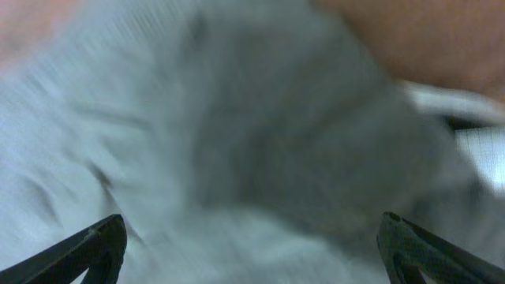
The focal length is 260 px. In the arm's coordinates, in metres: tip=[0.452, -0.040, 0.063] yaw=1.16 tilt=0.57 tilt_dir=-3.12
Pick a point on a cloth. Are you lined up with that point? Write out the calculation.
Cloth: at (207, 117)
Spot straight below the gripper: (279, 204)
Offset right in the image ≈ -0.049 m
Offset up in the image ≈ 0.058 m
Image right, in the arm's axes = (cos(yaw), sin(yaw)) = (cos(1.16), sin(1.16)) = (0.399, 0.917)
Image up, in the arm's axes = (-sin(yaw), cos(yaw)) = (-0.917, 0.399)
Move = offset right × image right + offset up × image up = -0.049 × (0.399, 0.917) + 0.058 × (-0.917, 0.399) = (-0.073, -0.022) m
Goal = tip + move = (0.452, -0.040) + (-0.073, -0.022) = (0.379, -0.062) m
Length of the move = √((-0.073)² + (-0.022)²) = 0.076 m
Lined up (within 0.02 m)? 0.076 ≥ 0.02, so no
